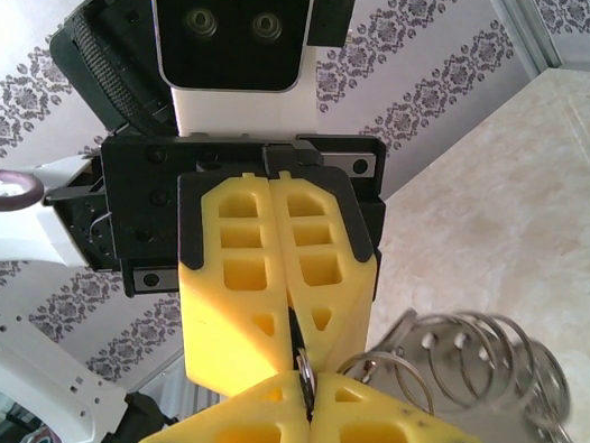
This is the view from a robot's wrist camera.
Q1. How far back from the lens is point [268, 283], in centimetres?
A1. 10.6 centimetres

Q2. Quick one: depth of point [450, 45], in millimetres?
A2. 710 millimetres

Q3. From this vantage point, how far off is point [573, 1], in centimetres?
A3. 59.5 centimetres

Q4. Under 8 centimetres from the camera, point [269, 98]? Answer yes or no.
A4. No

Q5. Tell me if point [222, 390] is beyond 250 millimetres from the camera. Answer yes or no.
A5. No

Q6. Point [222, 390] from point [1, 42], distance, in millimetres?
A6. 705 millimetres

